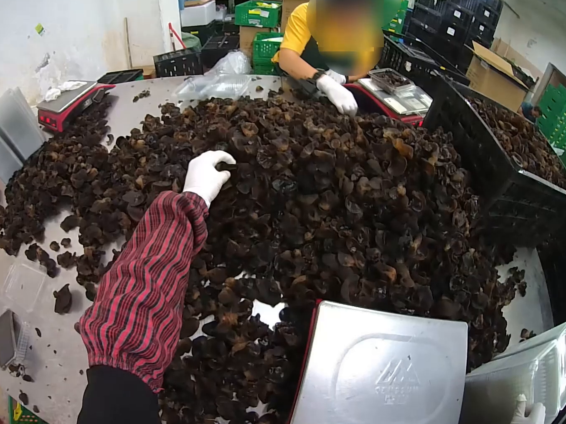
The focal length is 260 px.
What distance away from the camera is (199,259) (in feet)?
1.506

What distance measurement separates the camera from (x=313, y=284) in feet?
1.430

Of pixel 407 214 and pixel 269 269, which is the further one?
pixel 269 269

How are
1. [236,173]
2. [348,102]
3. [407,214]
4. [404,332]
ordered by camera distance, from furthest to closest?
1. [348,102]
2. [236,173]
3. [407,214]
4. [404,332]

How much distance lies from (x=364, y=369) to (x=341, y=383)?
40mm

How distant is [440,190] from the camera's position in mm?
421

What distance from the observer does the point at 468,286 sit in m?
0.415

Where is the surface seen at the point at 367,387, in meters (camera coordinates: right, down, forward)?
(0.126, 0.249, 0.290)

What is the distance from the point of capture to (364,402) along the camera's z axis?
0.277m

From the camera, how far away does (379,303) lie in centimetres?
42.3

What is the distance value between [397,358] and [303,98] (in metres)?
0.831

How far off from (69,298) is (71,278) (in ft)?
0.199

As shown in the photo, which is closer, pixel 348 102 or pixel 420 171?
pixel 420 171

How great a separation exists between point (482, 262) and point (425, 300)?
0.718ft

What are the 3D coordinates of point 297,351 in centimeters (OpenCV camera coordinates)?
(2.6, 22.6, 37.1)

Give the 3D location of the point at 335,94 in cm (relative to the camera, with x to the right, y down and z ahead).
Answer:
(17.5, -38.8, 77.3)

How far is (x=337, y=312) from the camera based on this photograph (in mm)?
354

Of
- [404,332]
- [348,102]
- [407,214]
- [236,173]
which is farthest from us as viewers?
[348,102]

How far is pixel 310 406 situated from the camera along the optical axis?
10.68 inches

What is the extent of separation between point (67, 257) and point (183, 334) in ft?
1.148

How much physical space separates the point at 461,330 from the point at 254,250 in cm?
42.8

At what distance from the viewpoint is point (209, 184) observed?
0.389 meters
